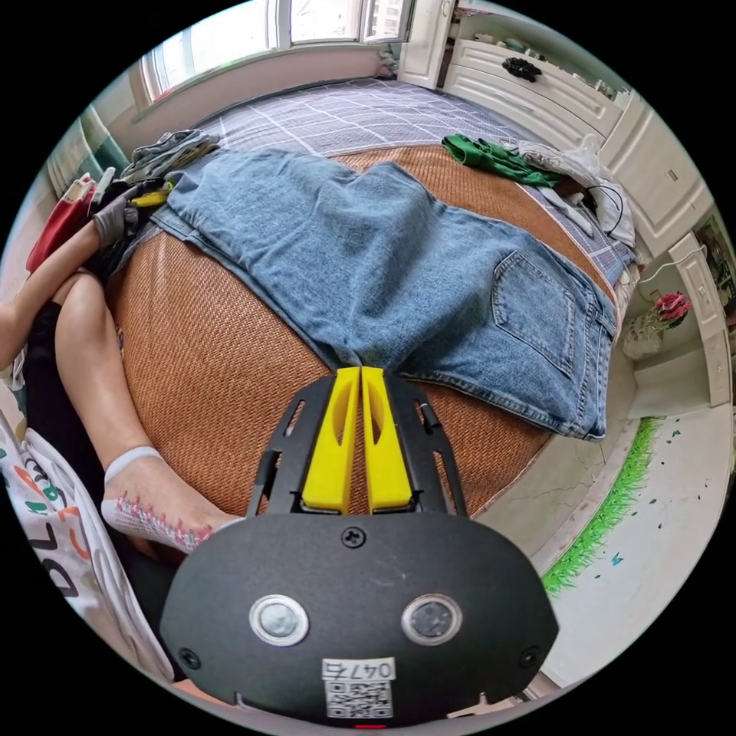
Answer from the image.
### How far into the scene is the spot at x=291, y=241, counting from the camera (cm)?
24.8 cm

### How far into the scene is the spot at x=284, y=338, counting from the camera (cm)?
22.2 cm

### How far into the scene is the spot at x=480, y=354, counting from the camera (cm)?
21.9 cm

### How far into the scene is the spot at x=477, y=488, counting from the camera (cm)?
19.2 cm

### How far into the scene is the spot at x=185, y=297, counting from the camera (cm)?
22.7 cm

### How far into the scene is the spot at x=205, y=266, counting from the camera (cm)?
24.1 cm

